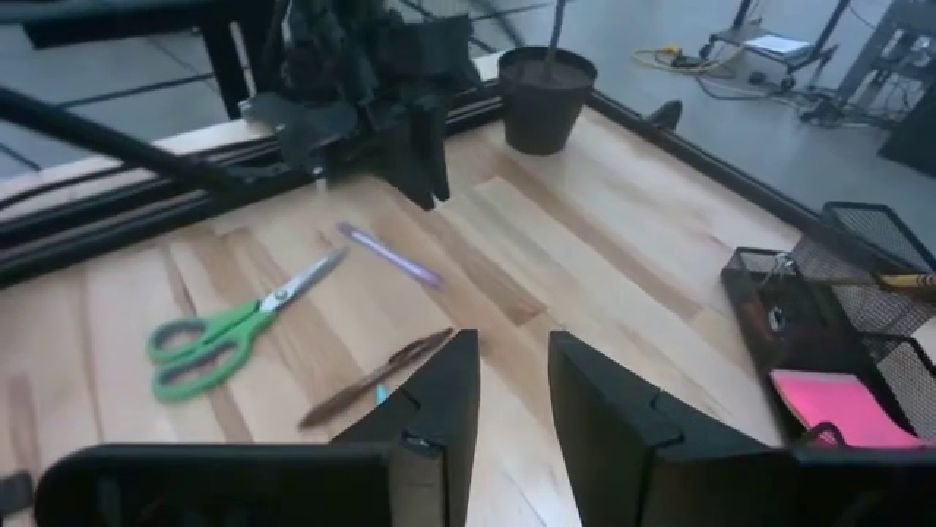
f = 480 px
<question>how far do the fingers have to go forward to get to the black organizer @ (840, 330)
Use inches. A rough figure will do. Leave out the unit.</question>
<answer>10</answer>
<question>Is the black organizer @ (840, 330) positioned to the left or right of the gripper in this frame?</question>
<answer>right</answer>
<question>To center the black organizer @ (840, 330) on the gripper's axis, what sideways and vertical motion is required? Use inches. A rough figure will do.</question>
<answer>12 right, 5 down</answer>
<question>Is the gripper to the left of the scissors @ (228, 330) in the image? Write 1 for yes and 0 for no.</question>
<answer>0</answer>
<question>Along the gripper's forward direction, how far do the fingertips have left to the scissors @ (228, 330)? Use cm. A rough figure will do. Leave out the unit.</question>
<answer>25</answer>
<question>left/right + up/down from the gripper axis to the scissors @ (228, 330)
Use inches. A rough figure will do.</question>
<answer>8 left, 5 down</answer>
